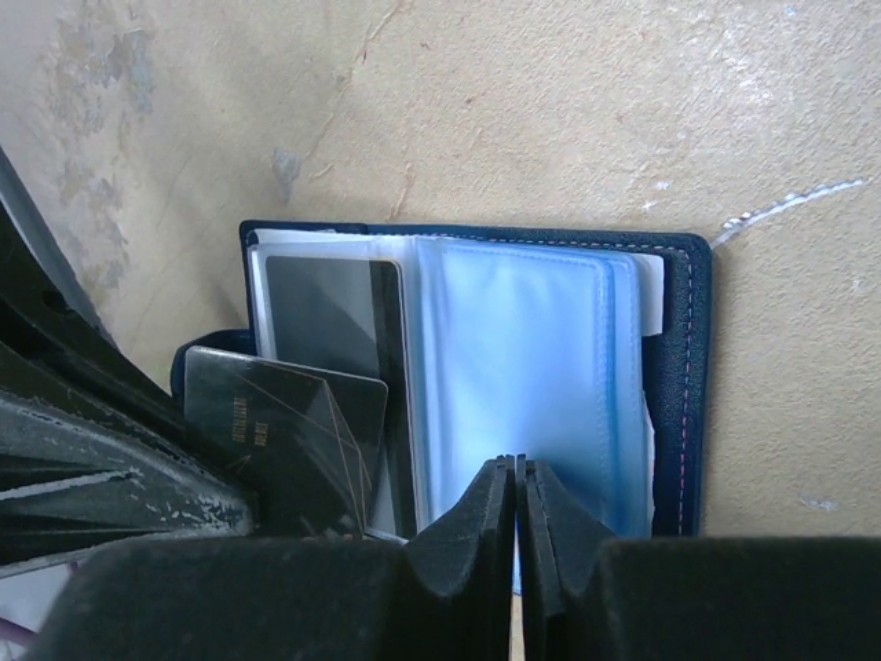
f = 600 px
gap between jaw tips and the card holder at (x=675, y=350)? Answer in a sentence. The card holder at (x=675, y=350) lies roughly 51 millimeters from the fingertips.
